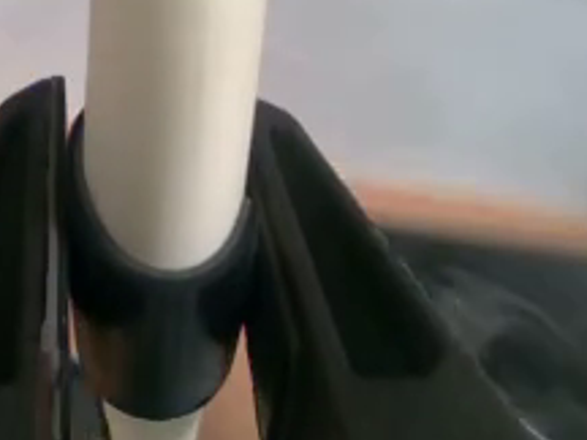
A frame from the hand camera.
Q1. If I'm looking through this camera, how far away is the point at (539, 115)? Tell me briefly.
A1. Roughly 43.4 inches from the viewpoint.

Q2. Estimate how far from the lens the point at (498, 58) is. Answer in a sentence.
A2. The depth is 39.5 inches.

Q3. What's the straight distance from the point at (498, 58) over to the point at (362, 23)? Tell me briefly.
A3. Somewhere around 7.3 inches.

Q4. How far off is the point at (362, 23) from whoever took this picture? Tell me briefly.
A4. About 35.2 inches.

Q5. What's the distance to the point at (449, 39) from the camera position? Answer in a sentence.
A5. The point at (449, 39) sits about 37.4 inches away.

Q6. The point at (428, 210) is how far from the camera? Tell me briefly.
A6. Estimated at 44.5 inches.

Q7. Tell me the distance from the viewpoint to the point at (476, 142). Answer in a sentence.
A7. The point at (476, 142) sits about 43.5 inches away.

